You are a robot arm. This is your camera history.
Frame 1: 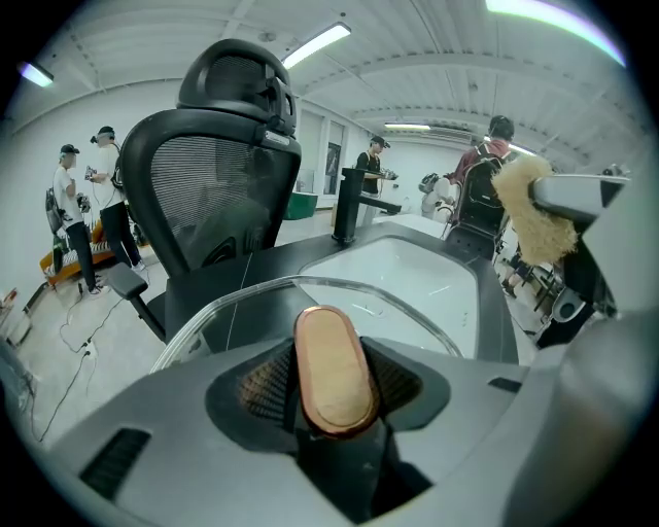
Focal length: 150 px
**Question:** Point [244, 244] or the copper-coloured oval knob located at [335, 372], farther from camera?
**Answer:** Point [244, 244].

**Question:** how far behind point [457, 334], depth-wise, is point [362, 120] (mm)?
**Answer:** 3167 mm.

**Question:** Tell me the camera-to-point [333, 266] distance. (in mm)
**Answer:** 306 mm.

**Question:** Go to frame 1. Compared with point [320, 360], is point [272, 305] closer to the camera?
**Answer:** Nope.

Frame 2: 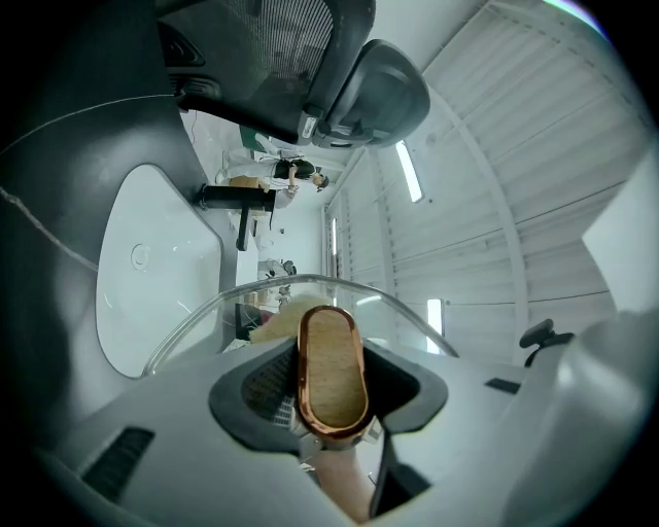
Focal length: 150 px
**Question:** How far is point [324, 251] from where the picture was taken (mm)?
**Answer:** 4646 mm.

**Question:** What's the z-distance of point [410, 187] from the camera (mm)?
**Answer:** 1882 mm.

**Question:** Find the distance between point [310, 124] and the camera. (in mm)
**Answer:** 235 mm.

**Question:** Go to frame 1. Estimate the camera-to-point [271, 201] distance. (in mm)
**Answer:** 495 mm.

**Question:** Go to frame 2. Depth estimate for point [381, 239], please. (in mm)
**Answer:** 2735 mm.

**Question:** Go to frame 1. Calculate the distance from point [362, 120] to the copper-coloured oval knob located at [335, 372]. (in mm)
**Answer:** 5134 mm.

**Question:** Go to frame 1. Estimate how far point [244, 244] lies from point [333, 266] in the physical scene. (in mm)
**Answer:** 314 mm.

